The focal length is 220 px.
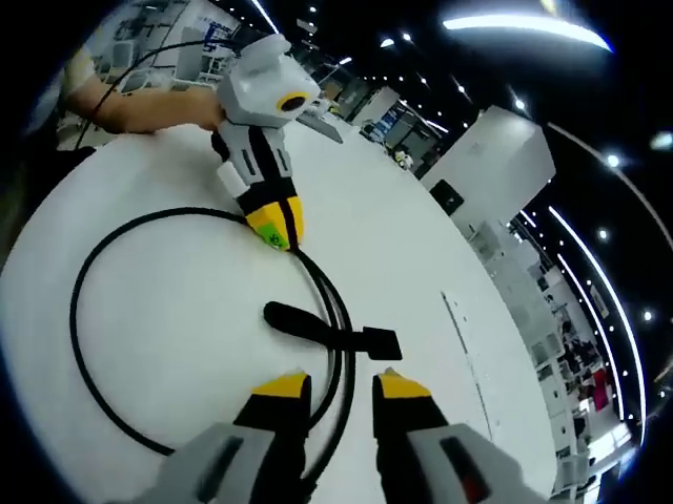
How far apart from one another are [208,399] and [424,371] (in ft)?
0.687

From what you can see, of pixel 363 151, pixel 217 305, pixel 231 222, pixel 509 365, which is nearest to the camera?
pixel 217 305

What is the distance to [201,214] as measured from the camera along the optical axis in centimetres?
17.4

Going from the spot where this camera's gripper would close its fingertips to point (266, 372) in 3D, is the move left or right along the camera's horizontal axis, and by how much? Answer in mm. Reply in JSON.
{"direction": "left", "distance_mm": 59}

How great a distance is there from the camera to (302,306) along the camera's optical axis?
18.2 cm

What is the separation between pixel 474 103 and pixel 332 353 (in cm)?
481.5

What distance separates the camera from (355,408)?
14.4 cm

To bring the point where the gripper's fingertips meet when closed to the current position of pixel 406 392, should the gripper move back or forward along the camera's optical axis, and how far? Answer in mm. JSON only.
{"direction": "back", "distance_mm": 46}

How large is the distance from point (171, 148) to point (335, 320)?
11.74 inches

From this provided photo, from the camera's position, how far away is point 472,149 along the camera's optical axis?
2.408 meters

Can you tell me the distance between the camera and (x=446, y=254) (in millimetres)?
550

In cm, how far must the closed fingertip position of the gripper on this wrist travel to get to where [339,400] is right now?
4.7

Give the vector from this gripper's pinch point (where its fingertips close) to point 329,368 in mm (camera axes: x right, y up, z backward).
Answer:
(-19, -22, -30)

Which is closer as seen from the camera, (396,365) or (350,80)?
(396,365)

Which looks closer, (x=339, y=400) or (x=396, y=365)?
(x=339, y=400)

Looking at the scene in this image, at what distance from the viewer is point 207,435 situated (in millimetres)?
47

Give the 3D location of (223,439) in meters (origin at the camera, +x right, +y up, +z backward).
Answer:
(-0.037, -0.055, -0.047)

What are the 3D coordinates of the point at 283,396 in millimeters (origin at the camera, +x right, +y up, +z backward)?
(-24, -56, -82)

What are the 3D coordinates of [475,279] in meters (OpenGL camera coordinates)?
(0.431, -0.039, -0.605)

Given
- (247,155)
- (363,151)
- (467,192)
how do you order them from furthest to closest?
(467,192) > (363,151) > (247,155)

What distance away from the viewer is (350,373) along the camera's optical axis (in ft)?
0.525

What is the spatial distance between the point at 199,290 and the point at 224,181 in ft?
0.305

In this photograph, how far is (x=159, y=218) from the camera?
0.141 m

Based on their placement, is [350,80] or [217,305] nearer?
[217,305]

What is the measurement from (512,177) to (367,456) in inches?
132.52

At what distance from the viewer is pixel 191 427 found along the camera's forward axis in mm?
77

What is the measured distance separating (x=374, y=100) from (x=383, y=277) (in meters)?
6.562
